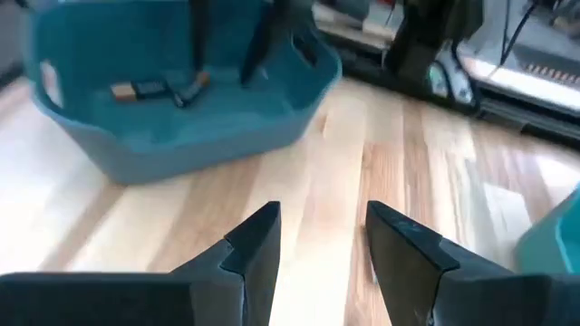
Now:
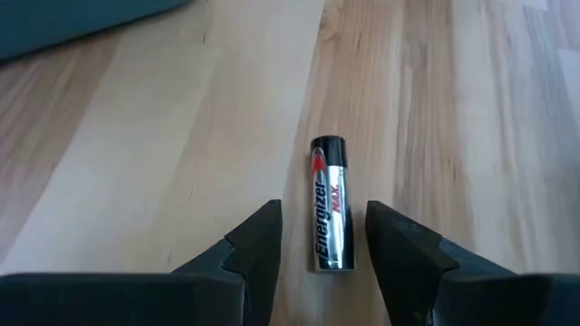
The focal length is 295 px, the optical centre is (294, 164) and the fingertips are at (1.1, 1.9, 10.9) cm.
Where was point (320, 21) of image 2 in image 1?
[362, 157]
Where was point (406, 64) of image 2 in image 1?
[407, 183]
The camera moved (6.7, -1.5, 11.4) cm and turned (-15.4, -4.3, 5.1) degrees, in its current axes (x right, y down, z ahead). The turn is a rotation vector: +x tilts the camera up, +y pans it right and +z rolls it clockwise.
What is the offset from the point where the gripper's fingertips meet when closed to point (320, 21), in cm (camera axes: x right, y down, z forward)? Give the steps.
In image 1: (362, 157)
Lens distortion: small
Without the rotation = (362, 157) rotated by (15.4, 4.3, -5.1) degrees = (385, 67)
Disparity in x = 385 - 320 = 65 px
Pixels from centre = 385 - 294 = 91 px
Depth = (focal length * move right - pixels from centre * move ahead) / disparity = (295 * 6.7 - 91 * 11.4) / 65 = (1976.5 - 1037.4) / 65 = 939.1 / 65 = 14.4 cm
Right of the camera = (x - centre x) * depth / focal length = (320 - 294) * 14.4 / 295 = 1.3 cm
Down from the camera = (y - centre y) * depth / focal length = (21 - 164) * 14.4 / 295 = -7.0 cm
Offset = (right, down, depth) - fingertips = (1.3, -7.0, 14.4) - (1.1, 1.9, 10.9) = (0.2, -8.9, 3.5) cm
Would the fingertips close on that exact spot? no
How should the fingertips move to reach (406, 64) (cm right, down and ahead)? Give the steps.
In image 1: (407, 183)
Lens distortion: small
Without the rotation = (407, 183) rotated by (15.4, 4.3, -5.1) degrees = (434, 90)
Disparity in x = 434 - 406 = 28 px
Pixels from centre = 434 - 294 = 140 px
Depth = (focal length * move right - pixels from centre * move ahead) / disparity = (295 * 6.7 - 140 * 11.4) / 28 = (1976.5 - 1596) / 28 = 380.5 / 28 = 13.6 cm
Right of the camera = (x - centre x) * depth / focal length = (406 - 294) * 13.6 / 295 = 5.2 cm
Down from the camera = (y - centre y) * depth / focal length = (64 - 164) * 13.6 / 295 = -4.6 cm
Offset = (right, down, depth) - fingertips = (5.2, -4.6, 13.6) - (1.1, 1.9, 10.9) = (4.1, -6.5, 2.7) cm
Would the fingertips close on that exact spot? no
